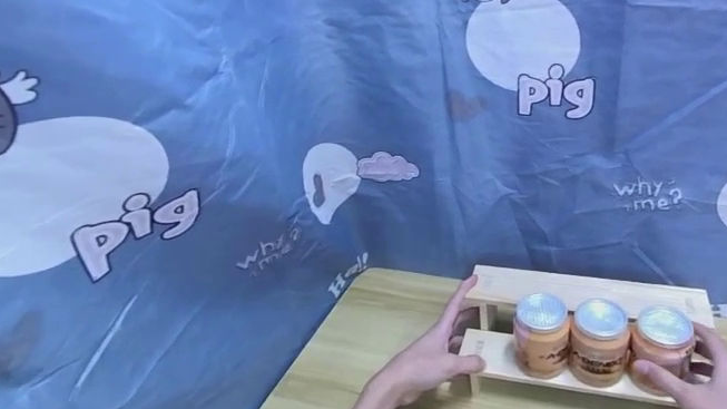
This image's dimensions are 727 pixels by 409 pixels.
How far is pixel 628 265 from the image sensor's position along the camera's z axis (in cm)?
70.3

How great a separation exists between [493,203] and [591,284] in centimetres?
18.1

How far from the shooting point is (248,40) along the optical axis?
20.88 inches

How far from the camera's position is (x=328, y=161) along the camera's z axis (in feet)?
2.42

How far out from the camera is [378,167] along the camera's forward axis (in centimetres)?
75.8

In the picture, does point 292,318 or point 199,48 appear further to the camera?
point 292,318

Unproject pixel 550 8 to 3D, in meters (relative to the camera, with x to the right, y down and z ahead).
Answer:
(0.207, -0.245, 0.533)

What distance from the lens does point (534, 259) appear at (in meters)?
0.78

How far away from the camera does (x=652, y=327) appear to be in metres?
0.53

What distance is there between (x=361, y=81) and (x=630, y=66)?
0.34 m

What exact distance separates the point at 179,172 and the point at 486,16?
37.1cm

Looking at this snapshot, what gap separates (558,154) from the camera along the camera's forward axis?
0.65 metres

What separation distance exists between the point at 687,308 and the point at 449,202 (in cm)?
34.2

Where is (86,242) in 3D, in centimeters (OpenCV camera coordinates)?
(-20.4, 2.9, 44.8)

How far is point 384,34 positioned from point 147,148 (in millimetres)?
314

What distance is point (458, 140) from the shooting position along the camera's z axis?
0.68 m

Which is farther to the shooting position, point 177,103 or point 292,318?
point 292,318

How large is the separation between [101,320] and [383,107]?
39.0 cm

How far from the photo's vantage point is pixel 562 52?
0.56m

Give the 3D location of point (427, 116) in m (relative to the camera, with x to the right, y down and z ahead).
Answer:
(0.083, -0.128, 0.671)
